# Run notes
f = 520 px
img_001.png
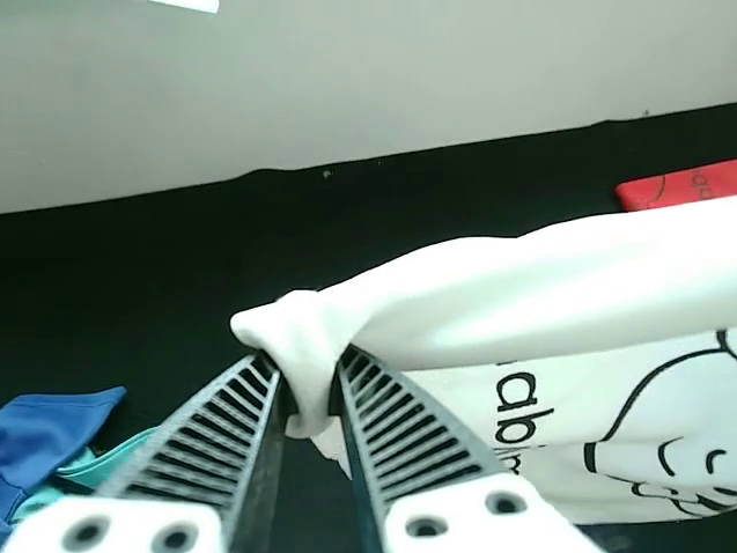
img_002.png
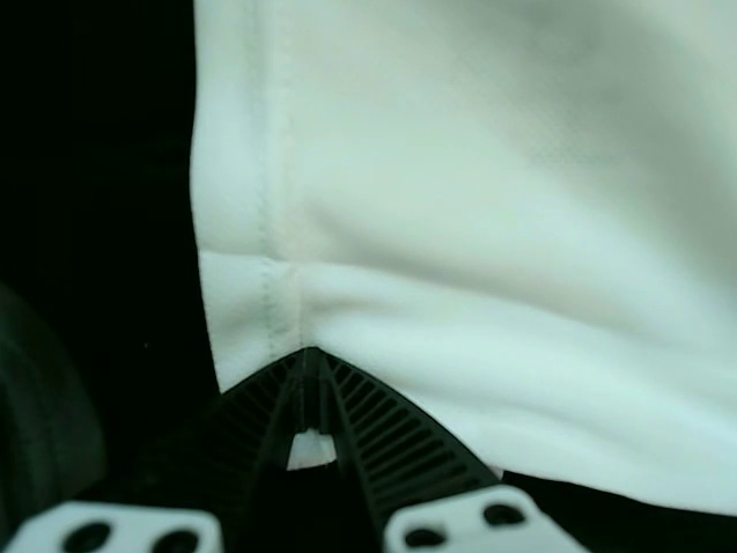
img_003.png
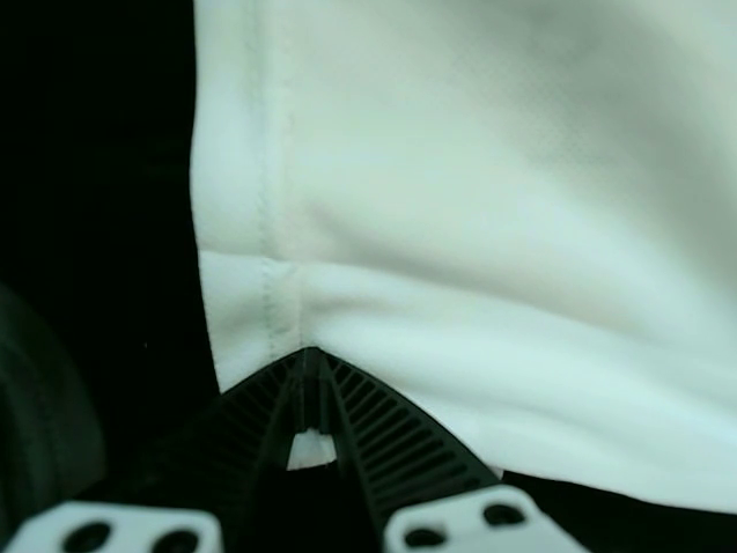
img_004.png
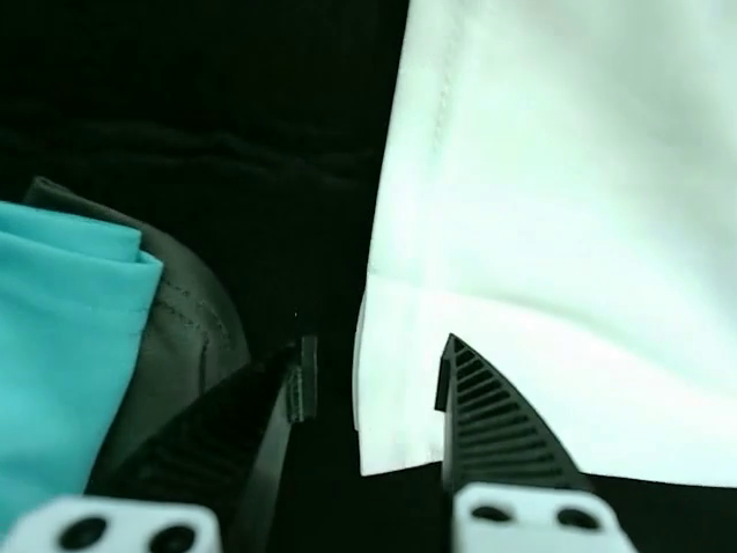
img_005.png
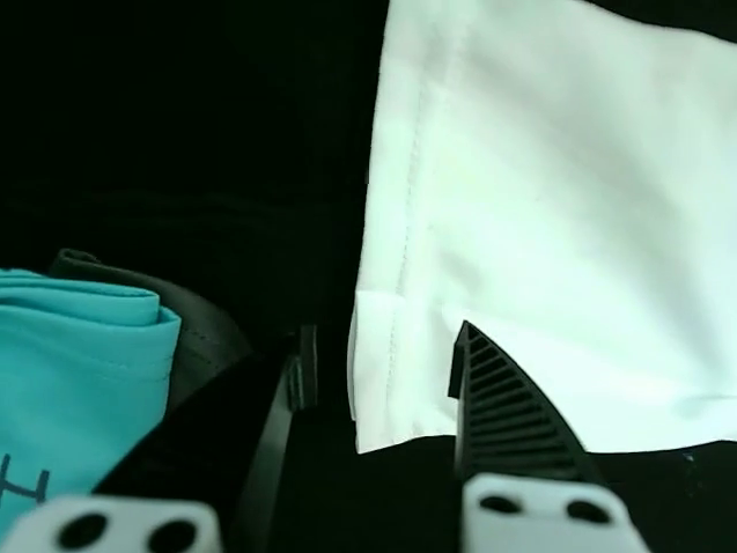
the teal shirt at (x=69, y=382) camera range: 0.15m.
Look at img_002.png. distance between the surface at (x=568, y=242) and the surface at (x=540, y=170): 0.02m.
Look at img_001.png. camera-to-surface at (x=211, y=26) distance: 0.52m.
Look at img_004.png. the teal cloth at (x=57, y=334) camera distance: 0.14m.
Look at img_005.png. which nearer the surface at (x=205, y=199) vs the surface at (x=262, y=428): The surface at (x=262, y=428).
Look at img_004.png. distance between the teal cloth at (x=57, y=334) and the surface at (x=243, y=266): 0.05m.
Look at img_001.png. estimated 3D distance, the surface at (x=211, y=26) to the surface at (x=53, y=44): 0.16m.
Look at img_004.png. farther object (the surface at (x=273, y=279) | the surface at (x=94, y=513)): The surface at (x=273, y=279).
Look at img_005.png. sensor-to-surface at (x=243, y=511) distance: 0.08m.
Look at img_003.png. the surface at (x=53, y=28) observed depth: 0.12m.
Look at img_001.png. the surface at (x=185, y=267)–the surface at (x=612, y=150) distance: 0.54m.
